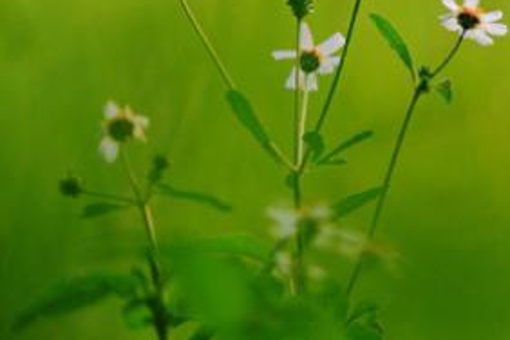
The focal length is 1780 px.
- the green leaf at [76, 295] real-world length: 0.040m
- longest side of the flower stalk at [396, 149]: 0.097m
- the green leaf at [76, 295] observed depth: 0.549m
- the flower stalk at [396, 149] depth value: 0.597m
